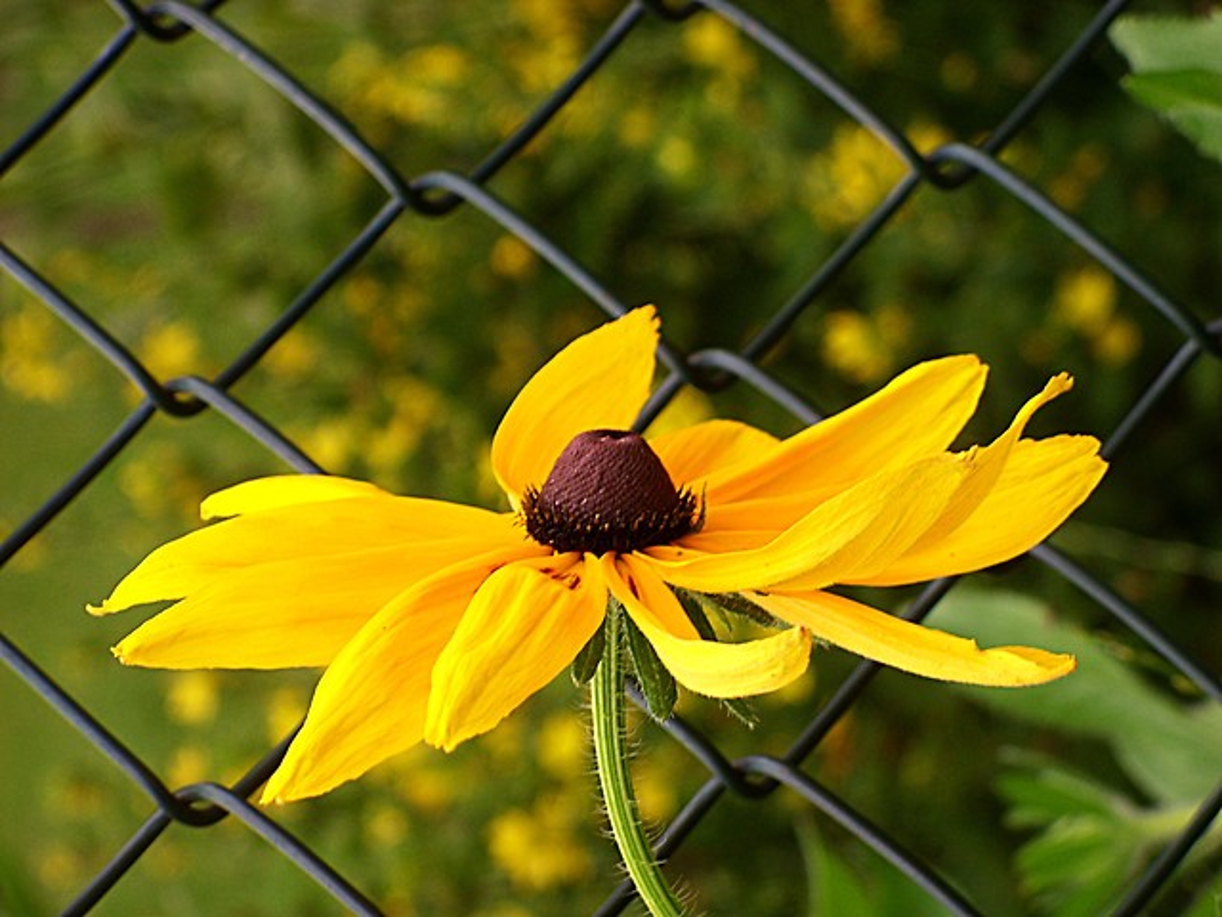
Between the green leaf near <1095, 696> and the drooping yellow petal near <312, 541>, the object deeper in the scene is the green leaf.
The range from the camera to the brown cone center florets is 29.8 cm.
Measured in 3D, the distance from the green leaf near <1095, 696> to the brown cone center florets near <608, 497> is 16.3 cm.
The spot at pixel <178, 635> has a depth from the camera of 28.8 cm.
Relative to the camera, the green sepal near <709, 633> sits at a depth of 30.1 cm.
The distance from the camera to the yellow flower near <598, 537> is 29.9 cm.
